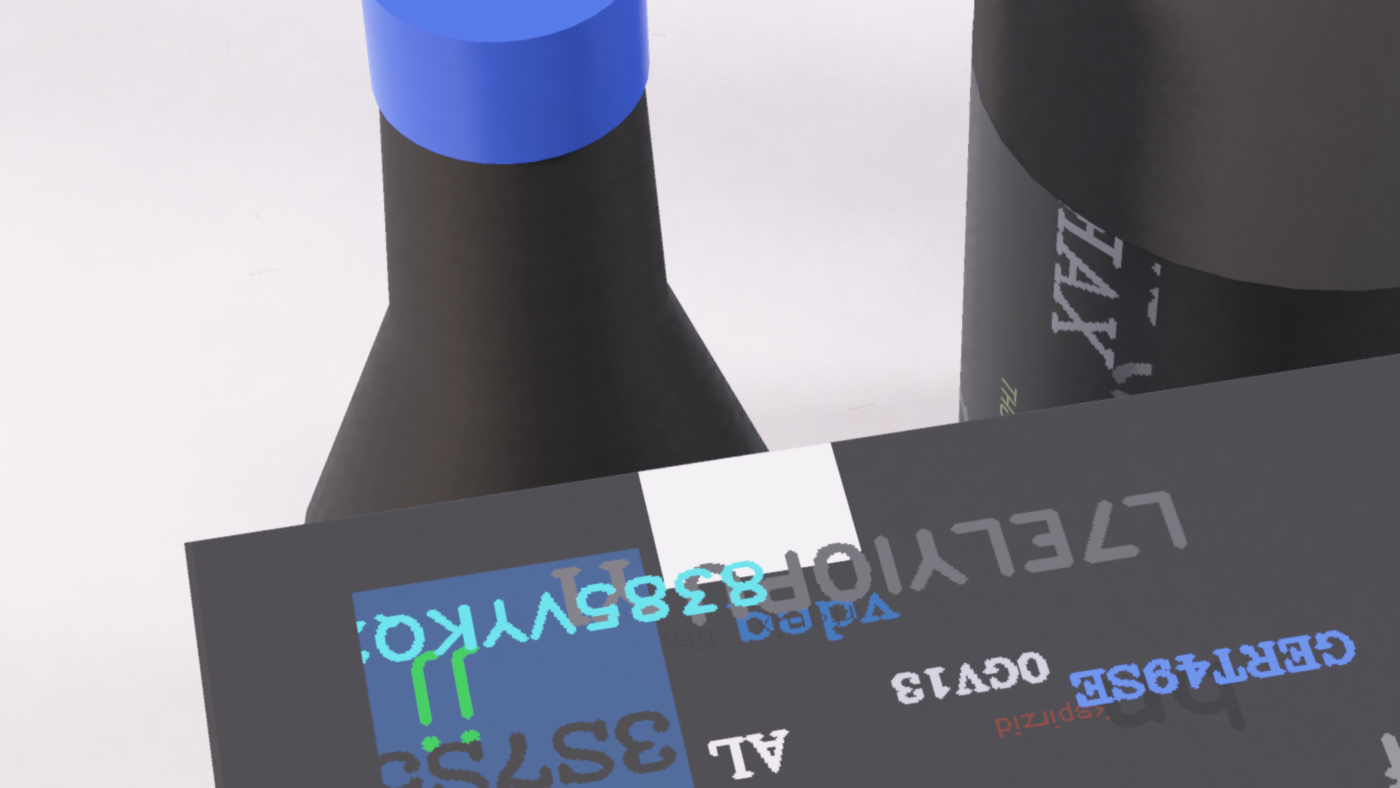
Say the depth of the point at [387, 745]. About 35.4 centimetres.
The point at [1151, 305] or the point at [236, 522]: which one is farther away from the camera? The point at [236, 522] is the farther one.
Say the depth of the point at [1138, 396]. Depth: 38.1 centimetres.
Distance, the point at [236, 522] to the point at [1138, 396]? 30.5 centimetres or so.
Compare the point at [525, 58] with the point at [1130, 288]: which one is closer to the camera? Closer: the point at [525, 58]
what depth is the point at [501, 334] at 42.6 centimetres, roughly.
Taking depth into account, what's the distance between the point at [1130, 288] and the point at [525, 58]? The distance is about 11.6 centimetres.
